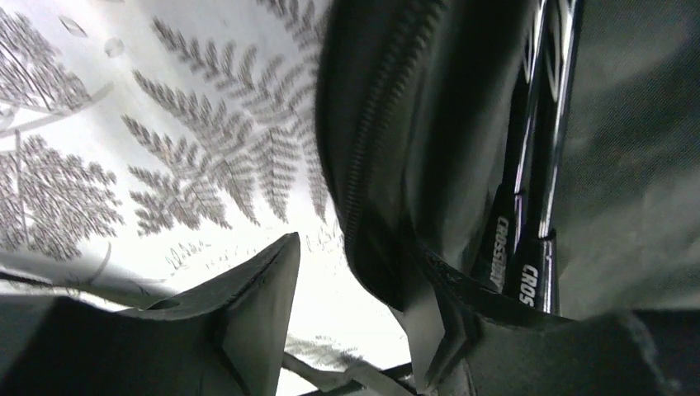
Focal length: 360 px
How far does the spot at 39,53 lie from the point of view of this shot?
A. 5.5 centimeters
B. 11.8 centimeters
B. 11.8 centimeters
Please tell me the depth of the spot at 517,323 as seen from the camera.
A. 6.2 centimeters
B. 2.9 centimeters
A. 6.2 centimeters
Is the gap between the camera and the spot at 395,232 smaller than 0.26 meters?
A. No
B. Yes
B. Yes
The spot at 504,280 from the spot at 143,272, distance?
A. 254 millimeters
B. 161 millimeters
B. 161 millimeters
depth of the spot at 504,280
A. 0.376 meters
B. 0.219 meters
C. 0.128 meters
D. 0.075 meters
C. 0.128 meters
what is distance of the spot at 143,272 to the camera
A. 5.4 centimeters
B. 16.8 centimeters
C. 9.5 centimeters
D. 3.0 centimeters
B. 16.8 centimeters
